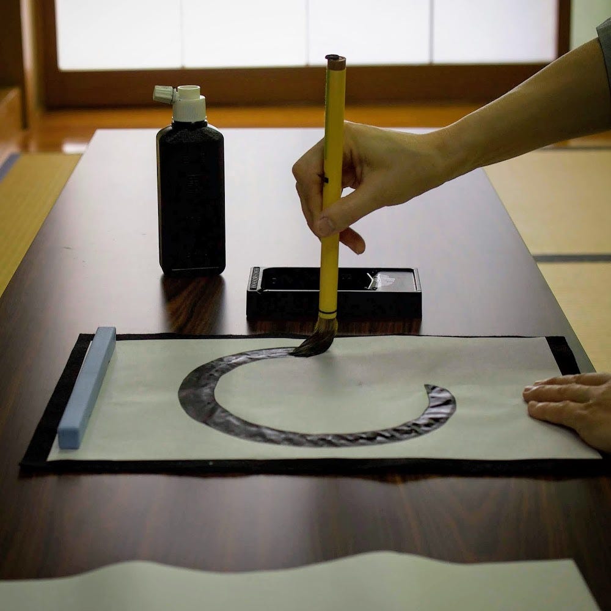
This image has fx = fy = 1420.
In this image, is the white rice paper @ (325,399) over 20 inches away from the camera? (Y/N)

Y

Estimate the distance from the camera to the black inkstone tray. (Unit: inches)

39.9

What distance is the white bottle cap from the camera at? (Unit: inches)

40.9

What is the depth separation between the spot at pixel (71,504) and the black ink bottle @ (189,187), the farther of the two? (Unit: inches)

10.5

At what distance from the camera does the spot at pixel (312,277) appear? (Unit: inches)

41.3

